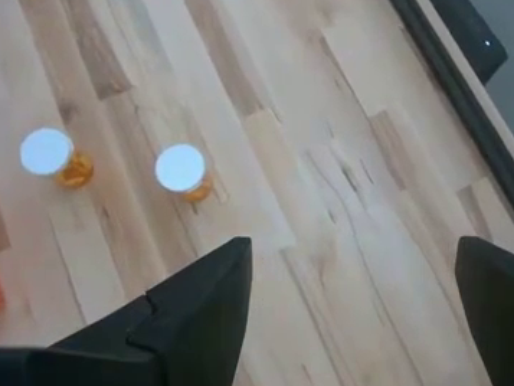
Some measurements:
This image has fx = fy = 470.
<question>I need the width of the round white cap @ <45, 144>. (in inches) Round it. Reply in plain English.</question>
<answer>I'd put it at 2 inches.</answer>
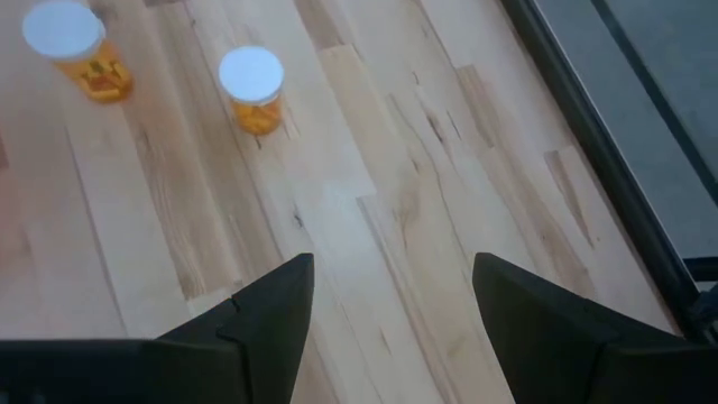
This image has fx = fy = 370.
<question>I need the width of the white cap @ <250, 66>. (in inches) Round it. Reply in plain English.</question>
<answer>I'd put it at 2 inches.</answer>
